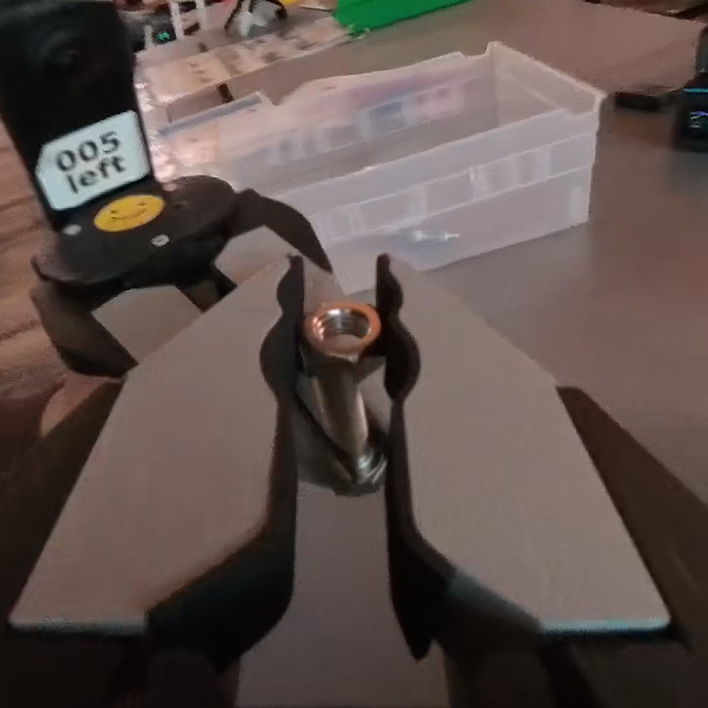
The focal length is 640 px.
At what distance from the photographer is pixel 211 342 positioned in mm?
103

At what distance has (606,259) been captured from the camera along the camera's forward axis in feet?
1.528

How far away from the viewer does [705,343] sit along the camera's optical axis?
14.94 inches

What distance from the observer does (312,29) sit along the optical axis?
52.63 inches

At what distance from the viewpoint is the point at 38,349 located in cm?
213.6

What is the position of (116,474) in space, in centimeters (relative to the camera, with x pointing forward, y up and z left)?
(8.0, -1.4, 3.0)

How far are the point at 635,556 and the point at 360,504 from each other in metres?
0.282

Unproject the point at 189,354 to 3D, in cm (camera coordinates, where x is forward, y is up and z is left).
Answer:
(10.1, 0.0, 2.6)

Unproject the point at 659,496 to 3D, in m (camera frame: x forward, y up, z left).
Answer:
(0.080, -0.017, -0.037)

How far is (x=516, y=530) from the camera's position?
0.075m

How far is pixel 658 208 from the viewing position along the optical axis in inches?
19.79

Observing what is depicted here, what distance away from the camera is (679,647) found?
0.064 meters

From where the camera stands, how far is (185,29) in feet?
5.892
